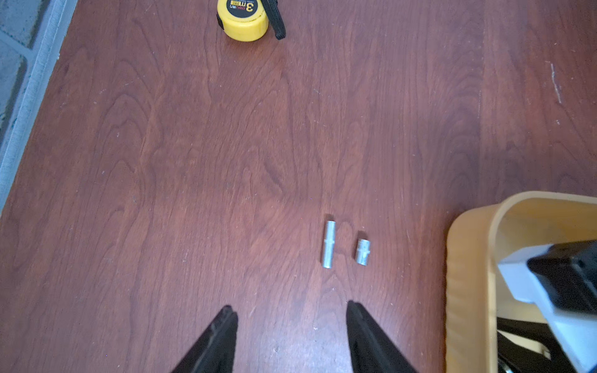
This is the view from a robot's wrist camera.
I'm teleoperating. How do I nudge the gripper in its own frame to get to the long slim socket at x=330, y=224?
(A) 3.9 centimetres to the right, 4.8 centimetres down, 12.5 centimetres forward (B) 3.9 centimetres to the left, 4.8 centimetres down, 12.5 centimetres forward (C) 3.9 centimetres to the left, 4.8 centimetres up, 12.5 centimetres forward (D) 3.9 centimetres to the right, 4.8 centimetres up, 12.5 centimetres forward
(A) 3.9 centimetres to the right, 4.8 centimetres down, 12.5 centimetres forward
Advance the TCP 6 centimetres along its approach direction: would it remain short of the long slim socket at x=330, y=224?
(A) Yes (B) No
(A) Yes
